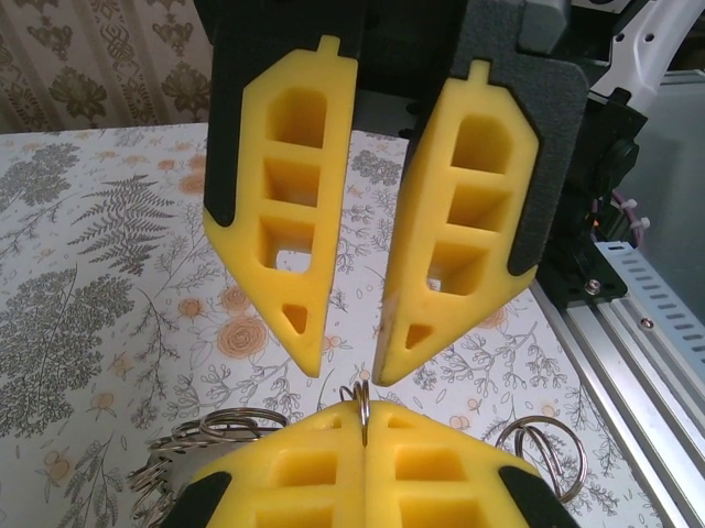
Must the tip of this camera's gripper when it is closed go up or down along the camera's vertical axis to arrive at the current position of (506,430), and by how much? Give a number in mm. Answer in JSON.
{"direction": "down", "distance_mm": 81}

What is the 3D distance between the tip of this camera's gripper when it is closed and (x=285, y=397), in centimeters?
23.1

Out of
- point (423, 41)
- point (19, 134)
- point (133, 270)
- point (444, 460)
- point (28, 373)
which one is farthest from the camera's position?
point (19, 134)

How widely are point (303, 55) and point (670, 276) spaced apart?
45.1 centimetres

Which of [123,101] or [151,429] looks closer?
[151,429]

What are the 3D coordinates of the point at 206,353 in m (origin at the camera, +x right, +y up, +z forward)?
(-0.116, -0.069, 0.332)

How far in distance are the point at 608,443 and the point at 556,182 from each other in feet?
0.95

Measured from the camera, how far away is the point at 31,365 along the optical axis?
12.61 inches

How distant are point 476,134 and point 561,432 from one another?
11.22 inches

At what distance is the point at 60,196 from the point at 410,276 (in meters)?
0.50

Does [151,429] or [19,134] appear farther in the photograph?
[19,134]

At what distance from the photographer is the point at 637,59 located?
0.30 m

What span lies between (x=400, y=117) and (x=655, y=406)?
318 millimetres

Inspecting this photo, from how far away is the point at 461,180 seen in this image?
80 millimetres

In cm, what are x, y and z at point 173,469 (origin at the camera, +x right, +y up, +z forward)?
(-11.7, -13.1, 27.1)

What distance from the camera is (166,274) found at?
386mm

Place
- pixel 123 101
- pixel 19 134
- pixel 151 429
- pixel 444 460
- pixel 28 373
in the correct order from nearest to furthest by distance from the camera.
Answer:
pixel 444 460 < pixel 151 429 < pixel 28 373 < pixel 19 134 < pixel 123 101

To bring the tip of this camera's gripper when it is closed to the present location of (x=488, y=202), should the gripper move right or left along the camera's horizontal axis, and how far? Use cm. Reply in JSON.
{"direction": "right", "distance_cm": 2.4}

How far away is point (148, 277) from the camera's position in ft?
1.25

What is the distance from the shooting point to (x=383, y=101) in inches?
4.67

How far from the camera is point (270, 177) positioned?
0.279 feet

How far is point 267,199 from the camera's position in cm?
8.0

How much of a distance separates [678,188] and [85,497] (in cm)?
63.6

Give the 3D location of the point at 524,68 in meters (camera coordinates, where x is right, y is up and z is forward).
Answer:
(0.030, 0.035, 0.077)

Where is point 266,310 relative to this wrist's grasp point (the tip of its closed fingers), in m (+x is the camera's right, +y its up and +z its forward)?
(-0.019, 0.025, -0.010)

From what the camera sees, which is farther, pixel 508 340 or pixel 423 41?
pixel 508 340

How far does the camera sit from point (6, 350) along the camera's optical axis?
12.92 inches
